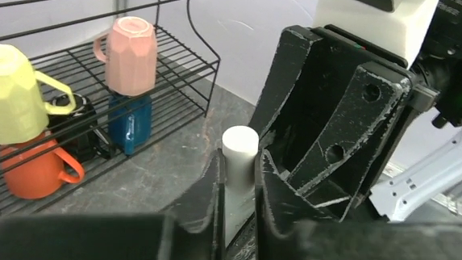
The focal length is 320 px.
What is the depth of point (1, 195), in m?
0.495
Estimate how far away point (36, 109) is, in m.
0.412
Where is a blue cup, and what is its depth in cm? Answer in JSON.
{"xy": [127, 129], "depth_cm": 56.2}
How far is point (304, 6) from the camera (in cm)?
69.4
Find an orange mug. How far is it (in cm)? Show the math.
Position in the image: (40, 177)
Endpoints: (7, 185), (73, 157)
Size in pixels = √((73 - 7)² + (185 - 157)²) = 72 px
True size ≈ 10.2 cm
Depth = focal length · true size / size in pixels = 320 · 10.2 / 72 = 45.3 cm
